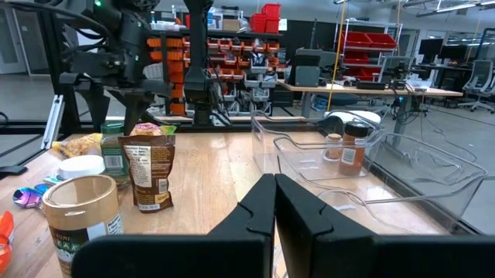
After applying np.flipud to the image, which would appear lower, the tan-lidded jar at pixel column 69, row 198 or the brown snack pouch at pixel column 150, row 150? The brown snack pouch.
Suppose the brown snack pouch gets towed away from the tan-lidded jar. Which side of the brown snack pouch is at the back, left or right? Left.
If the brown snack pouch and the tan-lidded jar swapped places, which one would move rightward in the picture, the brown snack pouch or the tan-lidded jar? The tan-lidded jar.
